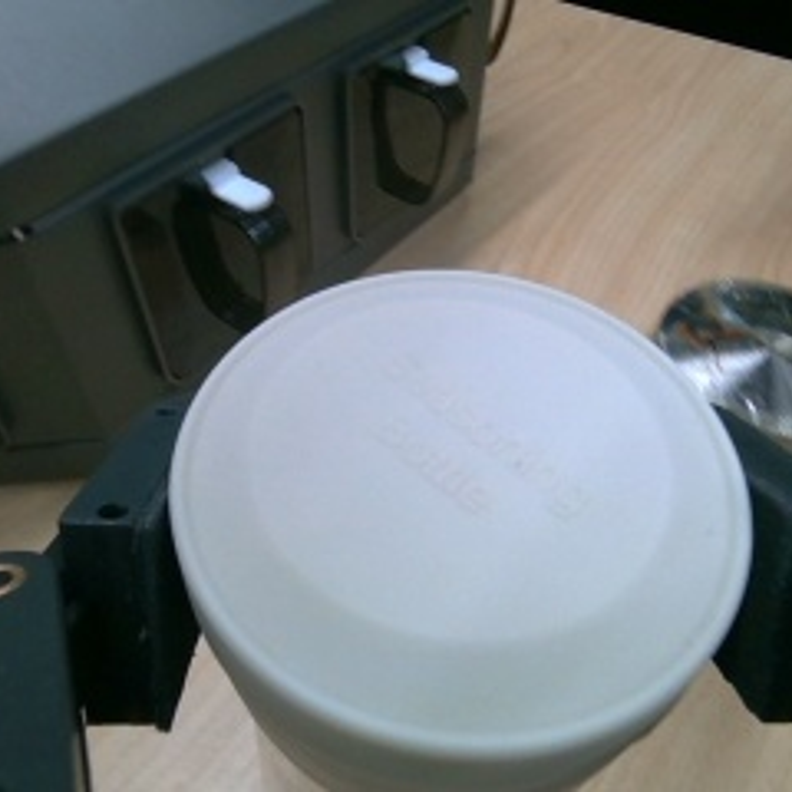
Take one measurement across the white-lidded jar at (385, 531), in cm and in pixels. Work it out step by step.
True span ≈ 5.9 cm
Edge pixels: (176, 531), (747, 531)
Span in pixels = 747 − 176 = 571 px
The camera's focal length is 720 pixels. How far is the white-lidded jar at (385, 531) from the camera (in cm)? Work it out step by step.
Depth = focal length × true span ÷ span in pixels = 720 × 5.9 ÷ 571 = 7.4 cm
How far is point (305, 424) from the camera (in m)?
0.08
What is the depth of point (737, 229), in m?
0.47
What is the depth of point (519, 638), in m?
0.07
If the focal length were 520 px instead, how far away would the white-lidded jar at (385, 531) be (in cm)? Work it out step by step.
Depth = focal length × true span ÷ span in pixels = 520 × 5.9 ÷ 571 = 5.4 cm
